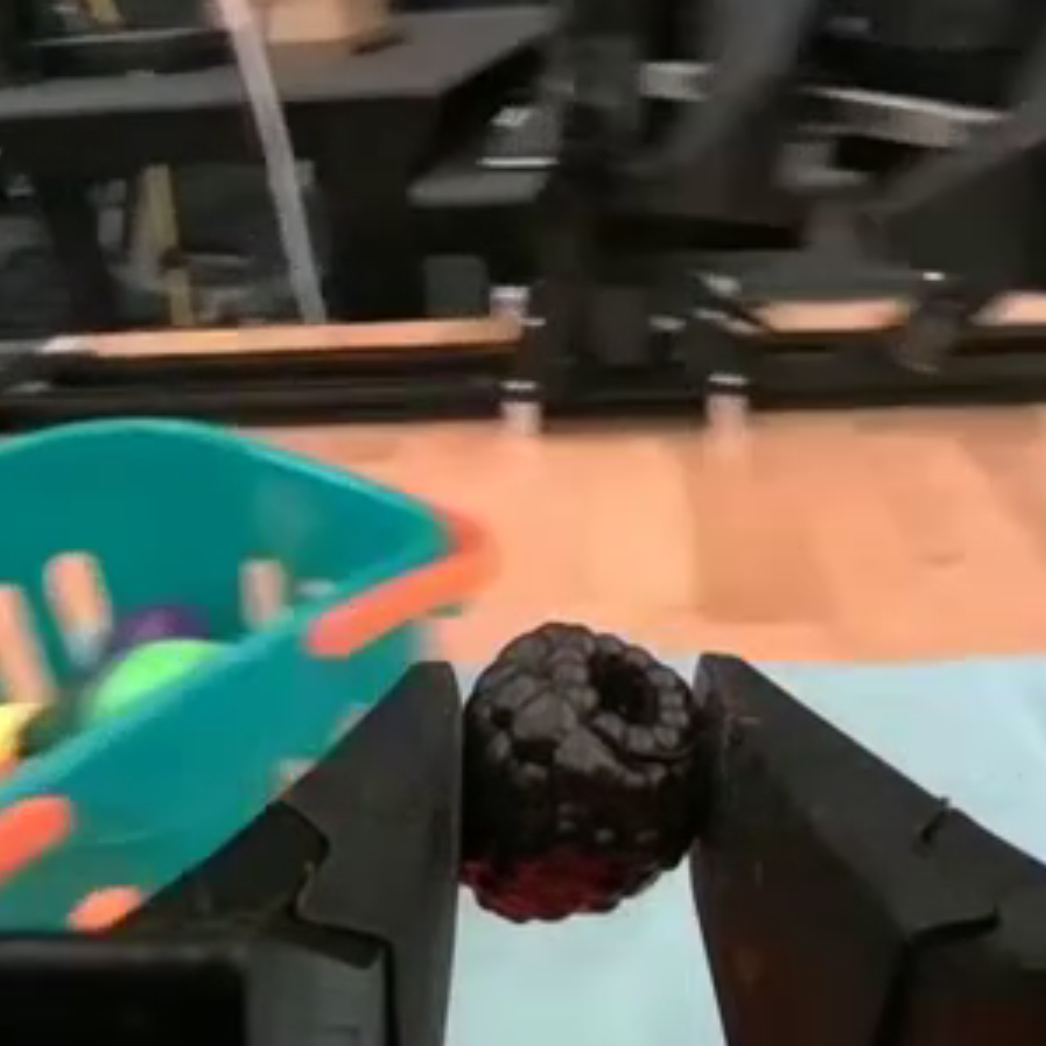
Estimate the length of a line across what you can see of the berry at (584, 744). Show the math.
Real size ≈ 2.4 cm
Edges: (584, 627), (584, 914)
Size in pixels = 914 − 627 = 287 px
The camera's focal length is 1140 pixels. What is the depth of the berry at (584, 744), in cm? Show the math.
Depth = focal length × real size / size in pixels = 1140 × 2.4 / 287 = 9.5 cm
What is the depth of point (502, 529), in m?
0.502
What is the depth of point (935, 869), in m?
0.066
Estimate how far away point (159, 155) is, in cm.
92.8
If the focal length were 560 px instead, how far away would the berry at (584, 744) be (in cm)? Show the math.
Depth = focal length × real size / size in pixels = 560 × 2.4 / 287 = 4.7 cm
